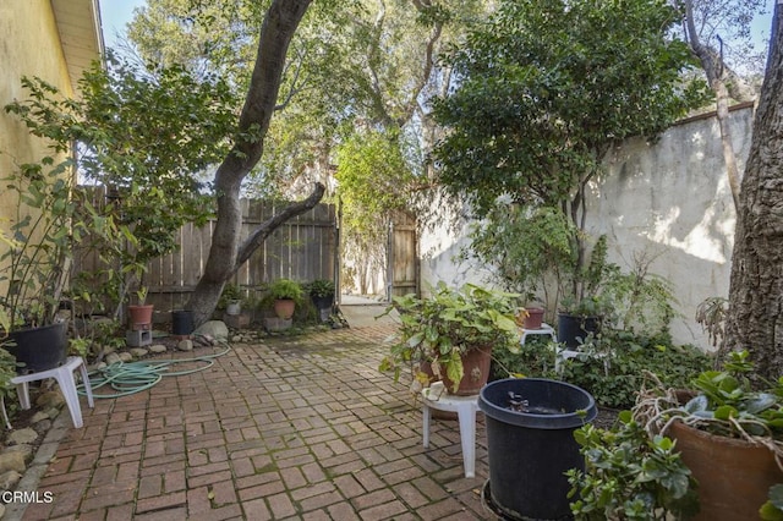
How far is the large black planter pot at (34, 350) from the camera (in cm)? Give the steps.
Edges: (10, 347), (67, 347)
Physical span ≈ 32.7 cm
Span in the image = 67 - 10 = 57 px
Focal length ≈ 410 px
Distance = focal length · physical span / span in the image = 410 · 32.7 / 57 = 235.2 cm
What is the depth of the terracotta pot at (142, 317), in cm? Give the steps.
Edges: (140, 304), (140, 330)
Physical span ≈ 27.9 cm
Span in the image = 330 - 304 = 26 px
Distance = focal length · physical span / span in the image = 410 · 27.9 / 26 = 440.0 cm
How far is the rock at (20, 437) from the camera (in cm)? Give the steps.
Edges: (6, 437), (38, 434)
Physical span ≈ 17.4 cm
Span in the image = √((38 - 6)² + (437 - 434)²) = 32 px
Distance = focal length · physical span / span in the image = 410 · 17.4 / 32 = 222.9 cm
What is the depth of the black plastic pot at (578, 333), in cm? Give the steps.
Edges: (557, 330), (599, 330)
Physical span ≈ 33.9 cm
Span in the image = 599 - 557 = 42 px
Distance = focal length · physical span / span in the image = 410 · 33.9 / 42 = 330.9 cm
